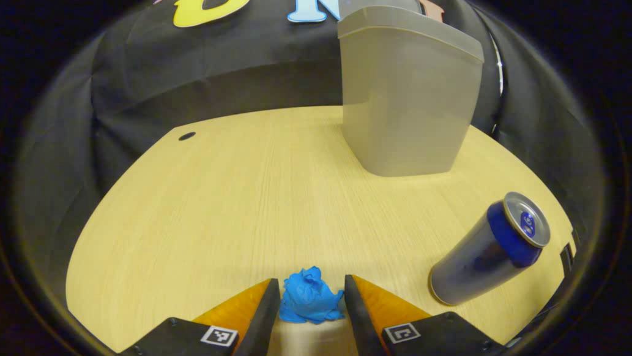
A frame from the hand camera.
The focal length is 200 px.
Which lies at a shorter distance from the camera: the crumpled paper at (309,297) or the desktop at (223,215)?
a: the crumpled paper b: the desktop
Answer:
a
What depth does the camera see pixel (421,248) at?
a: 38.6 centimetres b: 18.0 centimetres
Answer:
b
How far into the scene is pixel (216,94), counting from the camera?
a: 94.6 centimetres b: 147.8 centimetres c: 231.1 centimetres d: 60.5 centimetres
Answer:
d
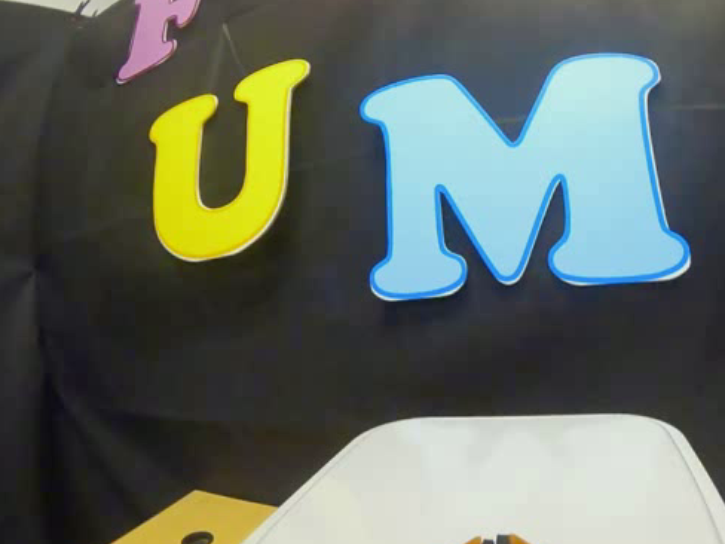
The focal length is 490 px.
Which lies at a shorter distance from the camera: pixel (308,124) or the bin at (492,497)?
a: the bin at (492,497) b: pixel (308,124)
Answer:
a
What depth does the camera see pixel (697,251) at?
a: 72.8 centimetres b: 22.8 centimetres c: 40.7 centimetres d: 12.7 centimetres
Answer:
c
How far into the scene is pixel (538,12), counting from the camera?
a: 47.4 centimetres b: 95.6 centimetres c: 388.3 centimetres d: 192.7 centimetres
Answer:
a
